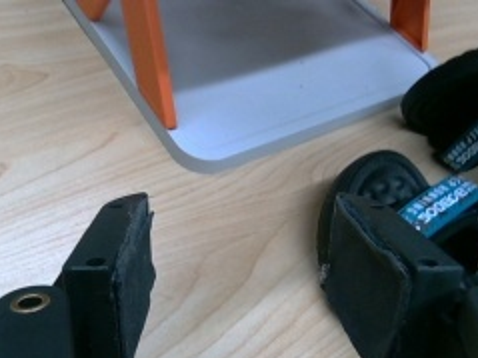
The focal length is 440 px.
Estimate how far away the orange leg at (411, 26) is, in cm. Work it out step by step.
True span ≈ 2.9 cm
Edge pixels: (393, 26), (429, 26)
Apparent span = 429 − 393 = 36 px
Depth = focal length × true span / apparent span = 440 × 2.9 / 36 = 35.4 cm
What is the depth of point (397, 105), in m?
0.326
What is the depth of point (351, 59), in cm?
33.0
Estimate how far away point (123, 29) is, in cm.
29.6
